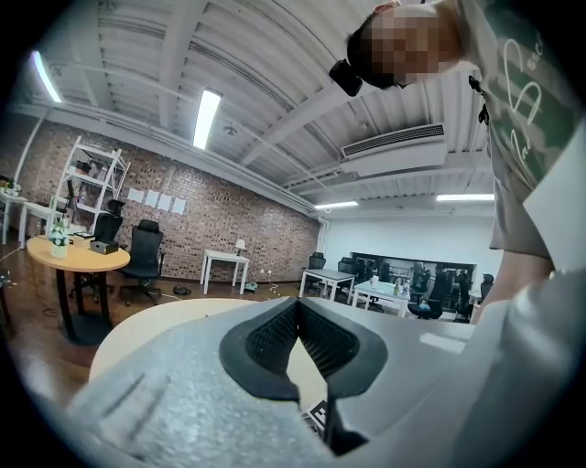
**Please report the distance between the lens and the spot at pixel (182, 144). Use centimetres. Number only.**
184.3

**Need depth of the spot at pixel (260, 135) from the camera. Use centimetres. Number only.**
211.6

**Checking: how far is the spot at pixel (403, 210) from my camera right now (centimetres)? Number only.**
267.9

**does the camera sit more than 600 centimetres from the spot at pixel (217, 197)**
no

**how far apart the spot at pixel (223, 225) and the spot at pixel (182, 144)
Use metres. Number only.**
1.794

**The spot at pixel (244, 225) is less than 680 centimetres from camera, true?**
yes

